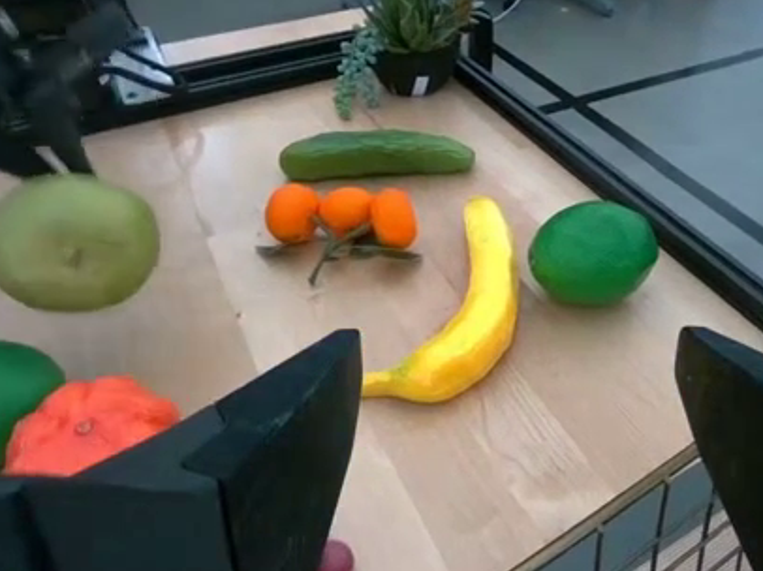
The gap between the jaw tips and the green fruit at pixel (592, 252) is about 10.9 inches.
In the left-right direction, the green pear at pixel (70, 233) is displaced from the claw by 8.0 inches left.
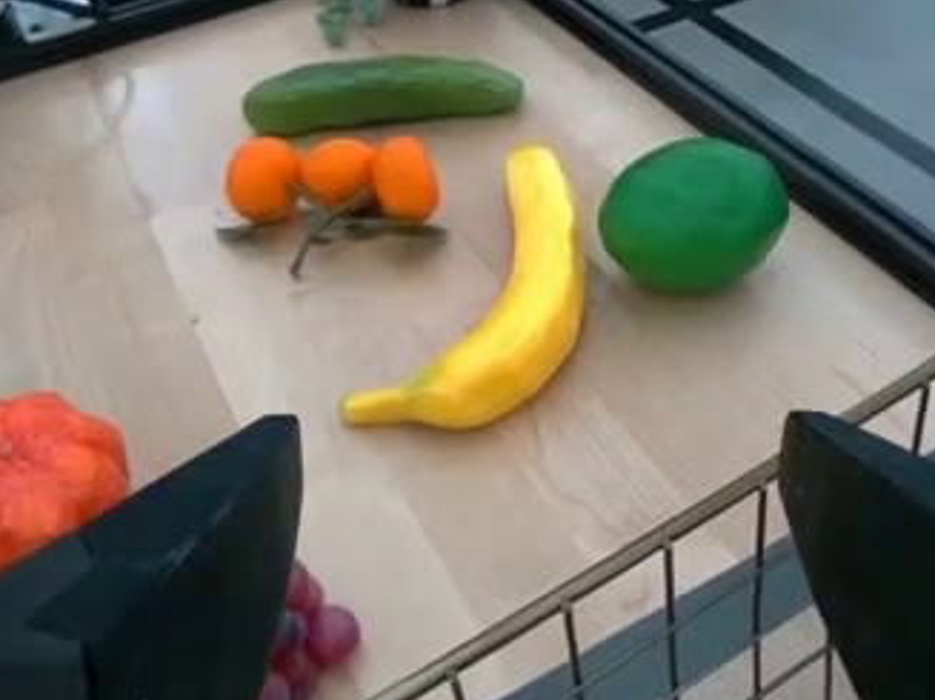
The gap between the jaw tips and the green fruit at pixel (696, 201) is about 12.1 inches.
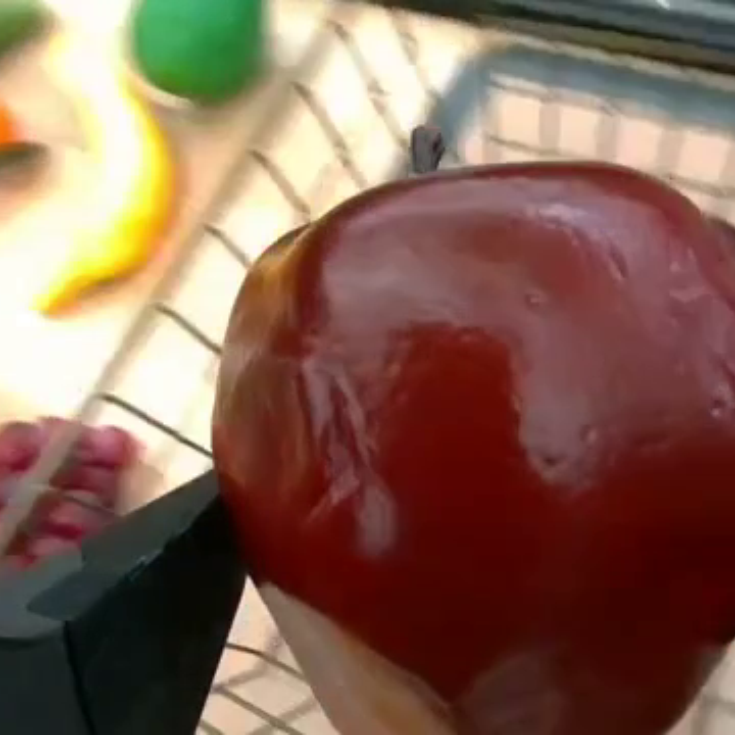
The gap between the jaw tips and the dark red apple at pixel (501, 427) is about 1.8 inches.
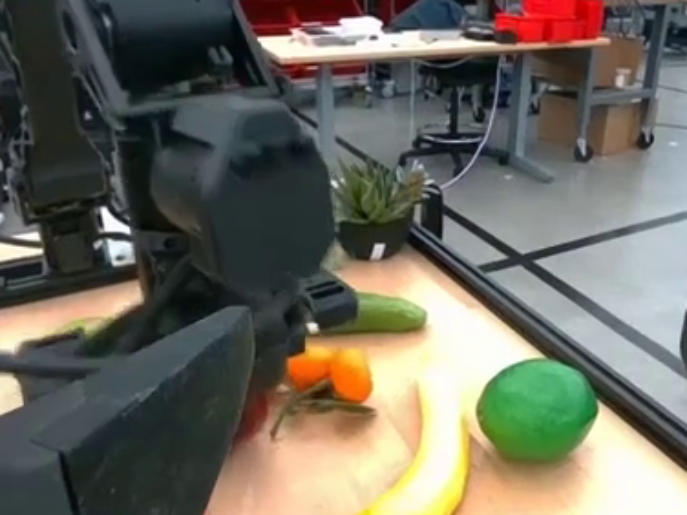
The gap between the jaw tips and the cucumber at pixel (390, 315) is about 17.5 inches.
